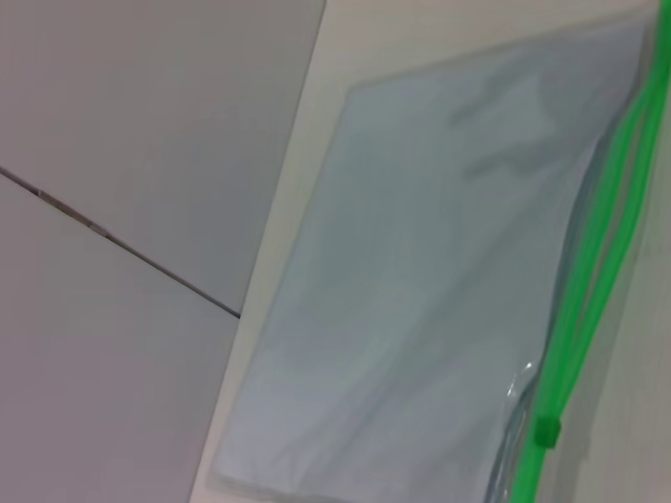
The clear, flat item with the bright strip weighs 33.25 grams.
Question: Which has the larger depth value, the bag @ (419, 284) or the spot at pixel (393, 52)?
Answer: spot at pixel (393, 52)

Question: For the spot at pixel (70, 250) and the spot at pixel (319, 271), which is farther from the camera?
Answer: spot at pixel (319, 271)

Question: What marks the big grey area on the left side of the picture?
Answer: A thin dark line, like a seam, runs diagonally across it.

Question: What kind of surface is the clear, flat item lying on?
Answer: A plain, pale, smooth surface

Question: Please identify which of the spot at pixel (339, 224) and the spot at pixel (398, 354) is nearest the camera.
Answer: spot at pixel (398, 354)

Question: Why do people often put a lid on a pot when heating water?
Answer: A lid traps heat and steam, so the water boils sooner.

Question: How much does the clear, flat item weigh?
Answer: 33.25 grams

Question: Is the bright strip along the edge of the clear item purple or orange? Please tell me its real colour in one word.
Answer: Green

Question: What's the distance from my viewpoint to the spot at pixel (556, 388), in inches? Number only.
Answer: 11.7

